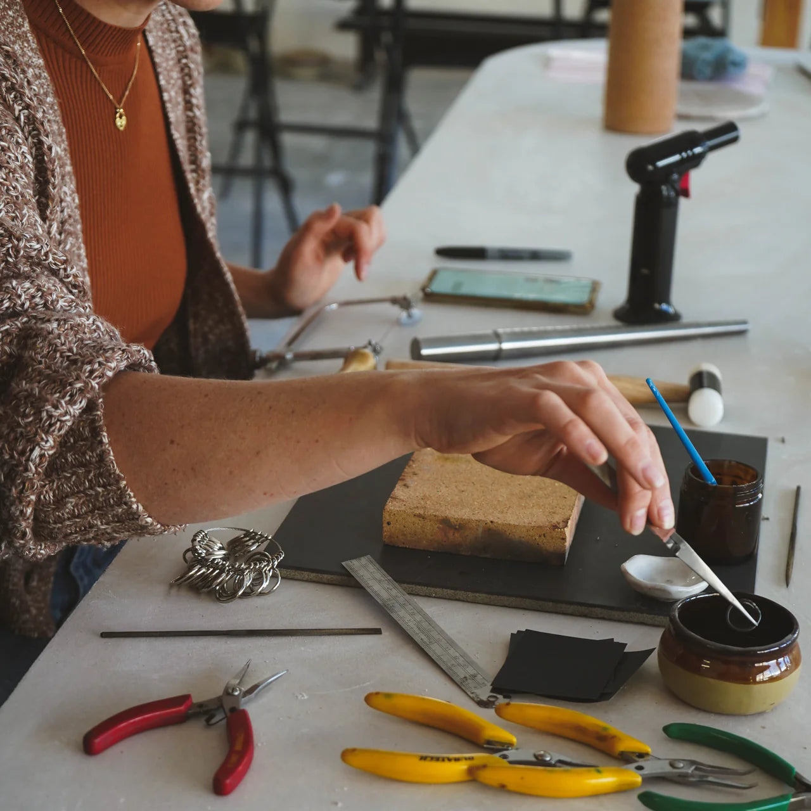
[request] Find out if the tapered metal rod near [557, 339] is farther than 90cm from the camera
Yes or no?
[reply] yes
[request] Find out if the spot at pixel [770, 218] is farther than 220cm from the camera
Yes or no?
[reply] no
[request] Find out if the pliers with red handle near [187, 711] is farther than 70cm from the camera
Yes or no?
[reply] yes
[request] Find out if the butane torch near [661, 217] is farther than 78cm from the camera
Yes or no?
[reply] yes
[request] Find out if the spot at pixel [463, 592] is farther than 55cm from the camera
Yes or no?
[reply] yes
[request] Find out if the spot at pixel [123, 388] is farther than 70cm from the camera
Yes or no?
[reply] yes
